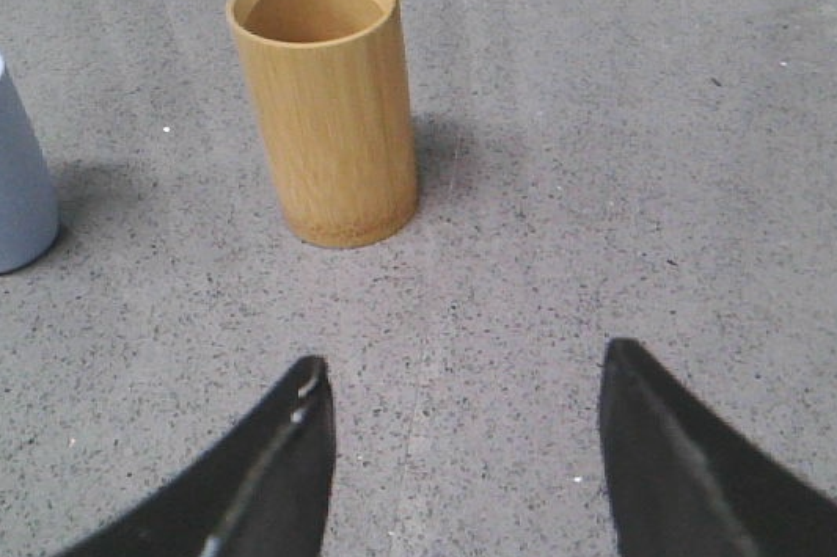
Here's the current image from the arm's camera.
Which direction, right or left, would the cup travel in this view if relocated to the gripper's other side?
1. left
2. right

2

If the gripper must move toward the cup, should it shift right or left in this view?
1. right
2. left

2

